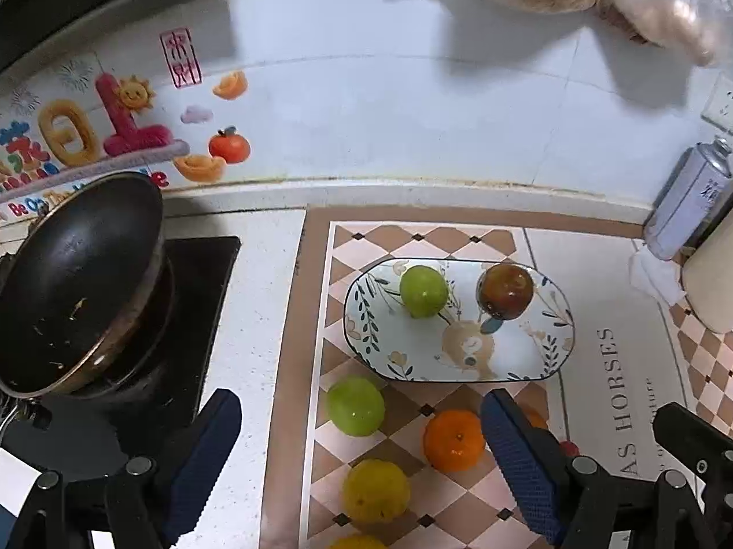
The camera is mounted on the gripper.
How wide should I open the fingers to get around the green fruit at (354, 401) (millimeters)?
53 millimeters.

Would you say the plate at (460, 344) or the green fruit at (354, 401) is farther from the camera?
The plate.

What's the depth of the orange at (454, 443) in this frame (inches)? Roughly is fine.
12 inches.

